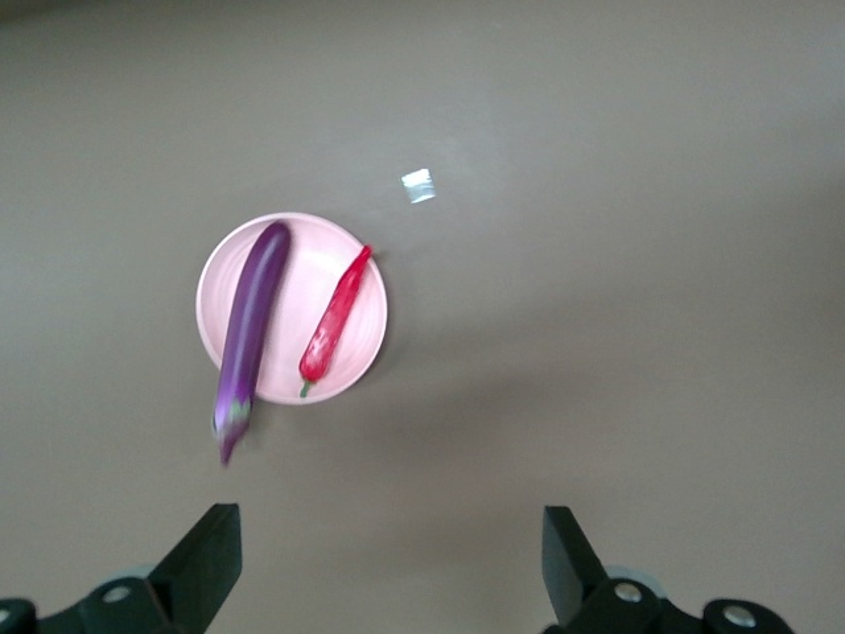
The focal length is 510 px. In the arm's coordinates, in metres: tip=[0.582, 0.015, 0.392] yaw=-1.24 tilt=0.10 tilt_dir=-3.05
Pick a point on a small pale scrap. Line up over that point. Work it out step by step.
Small pale scrap: at (416, 184)
Where the gripper would land: (425, 313)
Gap right in the image ≈ -0.009 m
Gap up in the image ≈ 0.135 m
Image right, in the arm's axes = (cos(yaw), sin(yaw)) = (cos(-1.24), sin(-1.24)) = (0.325, -0.946)
Image up, in the arm's axes = (-sin(yaw), cos(yaw)) = (0.946, 0.325)
Move = gap right × image right + gap up × image up = -0.009 × (0.325, -0.946) + 0.135 × (0.946, 0.325) = (0.125, 0.052) m
New position = tip + move = (0.582, 0.015) + (0.125, 0.052) = (0.707, 0.067) m
Distance to move = √(0.125² + 0.052²) = 0.135 m
Already lined up (within 0.02 m)? 0.135 ≥ 0.02, so no
